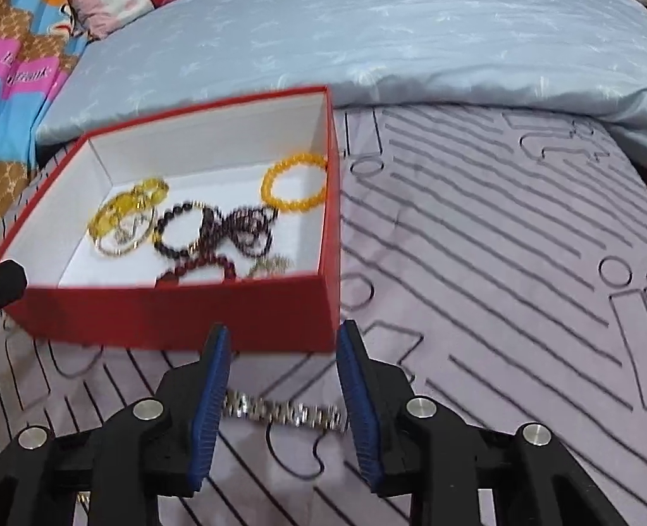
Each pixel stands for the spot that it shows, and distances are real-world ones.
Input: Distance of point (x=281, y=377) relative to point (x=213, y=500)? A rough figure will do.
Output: 3 inches
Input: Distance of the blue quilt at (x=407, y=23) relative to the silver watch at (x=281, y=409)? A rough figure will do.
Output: 19 inches
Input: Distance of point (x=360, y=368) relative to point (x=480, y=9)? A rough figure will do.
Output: 24 inches
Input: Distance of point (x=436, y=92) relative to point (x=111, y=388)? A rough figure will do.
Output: 14 inches
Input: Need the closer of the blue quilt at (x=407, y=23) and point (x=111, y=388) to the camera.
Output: point (x=111, y=388)
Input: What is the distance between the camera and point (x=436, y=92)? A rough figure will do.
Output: 13 inches
